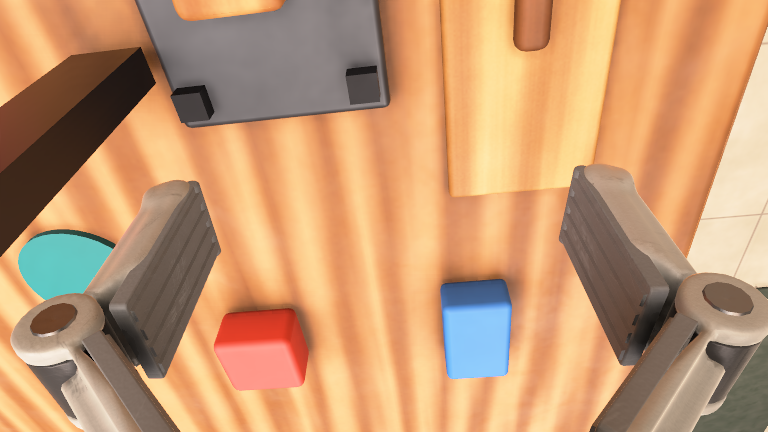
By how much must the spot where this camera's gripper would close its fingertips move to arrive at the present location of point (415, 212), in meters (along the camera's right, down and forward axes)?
(0.021, 0.000, 0.202)

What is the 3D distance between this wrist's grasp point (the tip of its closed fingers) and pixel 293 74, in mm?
157

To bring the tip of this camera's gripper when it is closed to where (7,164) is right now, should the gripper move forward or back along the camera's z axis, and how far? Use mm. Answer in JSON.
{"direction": "forward", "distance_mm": 32}

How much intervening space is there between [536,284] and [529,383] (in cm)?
13.2

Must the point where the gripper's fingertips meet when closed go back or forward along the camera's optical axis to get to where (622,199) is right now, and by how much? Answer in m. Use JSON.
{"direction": "back", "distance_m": 0.023}

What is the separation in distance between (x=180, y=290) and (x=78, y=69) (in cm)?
18.1

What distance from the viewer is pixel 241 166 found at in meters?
0.317

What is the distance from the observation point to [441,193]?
329 mm

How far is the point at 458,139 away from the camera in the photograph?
29.5 cm

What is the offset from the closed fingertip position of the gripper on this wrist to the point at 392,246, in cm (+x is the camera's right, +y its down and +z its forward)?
(0.5, 2.4, 22.2)

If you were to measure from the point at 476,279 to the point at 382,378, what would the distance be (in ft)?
0.485

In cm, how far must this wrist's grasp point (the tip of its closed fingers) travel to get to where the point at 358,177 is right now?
18.7

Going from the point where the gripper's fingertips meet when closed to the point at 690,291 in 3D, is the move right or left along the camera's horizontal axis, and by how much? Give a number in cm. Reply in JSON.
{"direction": "right", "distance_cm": 5.5}

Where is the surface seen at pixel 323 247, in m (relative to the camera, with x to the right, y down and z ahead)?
(-0.044, 0.023, 0.359)

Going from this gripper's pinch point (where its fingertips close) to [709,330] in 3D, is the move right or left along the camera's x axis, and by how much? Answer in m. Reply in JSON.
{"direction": "right", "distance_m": 0.055}

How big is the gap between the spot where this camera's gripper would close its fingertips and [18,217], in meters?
0.130

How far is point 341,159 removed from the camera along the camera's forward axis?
313 millimetres

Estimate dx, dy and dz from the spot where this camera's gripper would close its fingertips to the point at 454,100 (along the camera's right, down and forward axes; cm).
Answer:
(3.9, -6.3, 14.3)

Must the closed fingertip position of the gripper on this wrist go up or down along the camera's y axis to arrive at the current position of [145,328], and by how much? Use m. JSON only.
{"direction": "down", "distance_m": 0.025}

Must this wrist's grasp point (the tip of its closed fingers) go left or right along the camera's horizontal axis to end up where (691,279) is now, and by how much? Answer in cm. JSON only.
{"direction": "right", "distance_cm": 5.7}
